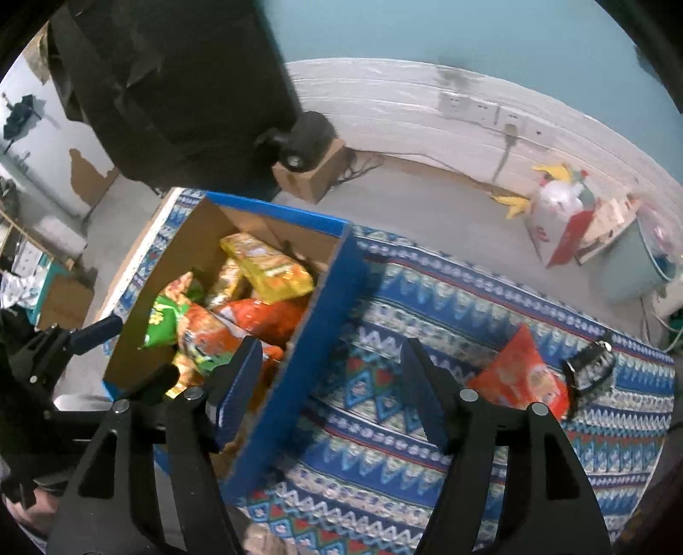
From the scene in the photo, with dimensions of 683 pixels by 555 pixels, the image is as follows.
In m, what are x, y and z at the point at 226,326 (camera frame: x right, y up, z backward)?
(-0.103, -0.049, -0.243)

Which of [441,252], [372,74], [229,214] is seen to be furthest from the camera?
[372,74]

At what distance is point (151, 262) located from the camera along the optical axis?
45.3 cm

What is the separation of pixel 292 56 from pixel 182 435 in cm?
94.9

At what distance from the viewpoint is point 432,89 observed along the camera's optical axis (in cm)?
55.2

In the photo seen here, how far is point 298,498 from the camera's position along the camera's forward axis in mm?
212

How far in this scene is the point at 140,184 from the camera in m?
1.394

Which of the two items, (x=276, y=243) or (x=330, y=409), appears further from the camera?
(x=276, y=243)

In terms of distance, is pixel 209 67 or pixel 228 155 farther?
pixel 228 155

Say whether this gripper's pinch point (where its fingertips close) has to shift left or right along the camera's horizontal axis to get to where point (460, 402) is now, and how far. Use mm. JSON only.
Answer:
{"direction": "right", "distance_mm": 40}

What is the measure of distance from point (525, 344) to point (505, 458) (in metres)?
0.143

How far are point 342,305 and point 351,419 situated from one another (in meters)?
0.123

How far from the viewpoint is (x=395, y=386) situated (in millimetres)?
258

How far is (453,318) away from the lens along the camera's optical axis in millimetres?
277

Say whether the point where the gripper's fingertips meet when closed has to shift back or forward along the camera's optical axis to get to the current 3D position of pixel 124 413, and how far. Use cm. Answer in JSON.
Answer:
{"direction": "back", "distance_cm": 7.1}

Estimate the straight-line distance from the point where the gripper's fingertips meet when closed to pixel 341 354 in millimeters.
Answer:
164

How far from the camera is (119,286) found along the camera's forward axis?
440mm

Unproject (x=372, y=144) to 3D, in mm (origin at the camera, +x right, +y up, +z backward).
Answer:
(152, 477, -864)

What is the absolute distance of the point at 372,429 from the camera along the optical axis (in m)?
0.243

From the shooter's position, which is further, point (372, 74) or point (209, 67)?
point (372, 74)

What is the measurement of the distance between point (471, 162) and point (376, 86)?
0.383m

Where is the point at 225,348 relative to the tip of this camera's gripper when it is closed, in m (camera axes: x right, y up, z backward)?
(-0.098, -0.029, -0.093)

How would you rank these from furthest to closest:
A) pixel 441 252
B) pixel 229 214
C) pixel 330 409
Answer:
pixel 229 214
pixel 441 252
pixel 330 409

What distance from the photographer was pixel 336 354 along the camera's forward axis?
0.288 m

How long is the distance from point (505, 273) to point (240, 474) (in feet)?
2.530

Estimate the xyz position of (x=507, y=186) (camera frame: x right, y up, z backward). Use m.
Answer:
(0.589, 0.299, -0.695)

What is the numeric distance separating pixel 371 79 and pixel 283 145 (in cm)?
34.9
